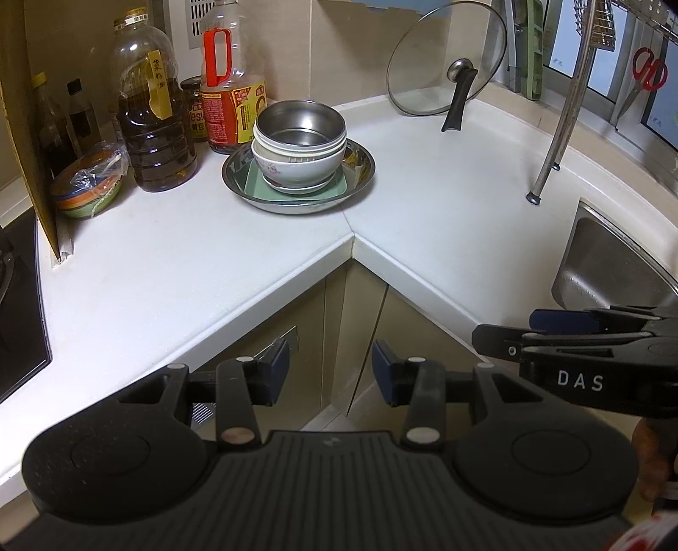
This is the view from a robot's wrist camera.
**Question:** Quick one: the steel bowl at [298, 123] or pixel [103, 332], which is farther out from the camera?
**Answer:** steel bowl at [298, 123]

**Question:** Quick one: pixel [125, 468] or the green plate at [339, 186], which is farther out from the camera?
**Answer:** green plate at [339, 186]

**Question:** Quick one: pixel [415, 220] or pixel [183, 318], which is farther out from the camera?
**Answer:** pixel [415, 220]

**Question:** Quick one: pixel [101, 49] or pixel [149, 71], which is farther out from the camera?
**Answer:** pixel [101, 49]

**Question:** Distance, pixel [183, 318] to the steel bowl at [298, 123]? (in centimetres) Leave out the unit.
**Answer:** 29.4

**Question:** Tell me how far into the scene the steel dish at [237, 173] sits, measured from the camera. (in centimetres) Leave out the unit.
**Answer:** 42.3

